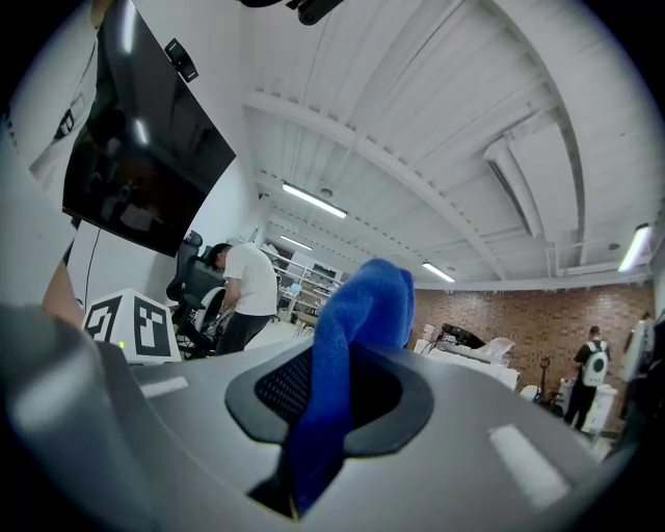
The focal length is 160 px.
Between point (324, 349) and point (204, 343), what's closest to the camera?
Answer:
point (324, 349)
Range to point (365, 297)? In cm, please.
Answer:
9.7 cm
So is the cloth located at (358, 311) further from the camera than 4 cm, would you say? (yes/no)
Answer:
yes
When you look at this photo, can you tell me which of the two, point (235, 219) or point (313, 142), is positioned farther away from the camera that took it?
Answer:
point (235, 219)
How far off is point (196, 328) from whoever took this picture? In cm, please.
Answer:
97.0 cm
Looking at this photo, what's the depth of point (245, 192)? In cm, please.
Answer:
277.0 cm
